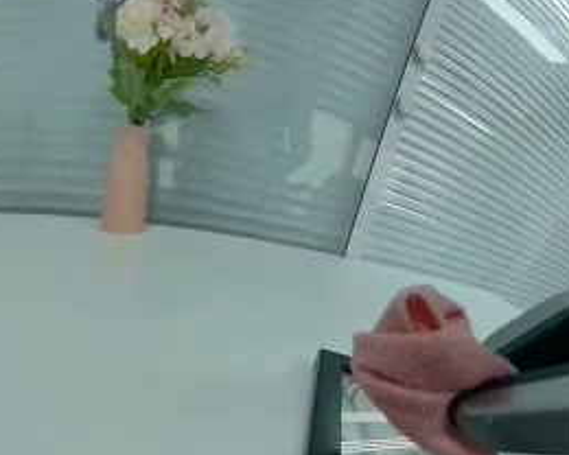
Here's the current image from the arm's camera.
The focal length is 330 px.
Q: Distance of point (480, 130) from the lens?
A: 0.604 meters
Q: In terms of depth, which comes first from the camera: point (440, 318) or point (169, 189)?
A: Point (440, 318)
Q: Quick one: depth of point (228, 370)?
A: 0.183 meters
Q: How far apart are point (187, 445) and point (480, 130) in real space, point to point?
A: 0.702 meters
